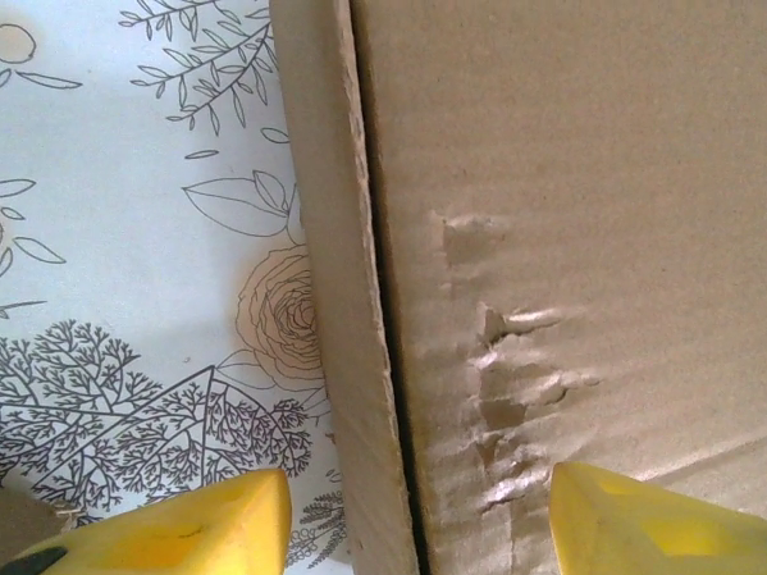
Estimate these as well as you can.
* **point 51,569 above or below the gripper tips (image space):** below
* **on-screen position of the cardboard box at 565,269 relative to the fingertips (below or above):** above
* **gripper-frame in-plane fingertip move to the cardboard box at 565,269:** right: 1.1 inches, up: 1.4 inches
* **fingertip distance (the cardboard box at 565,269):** 2.0 inches
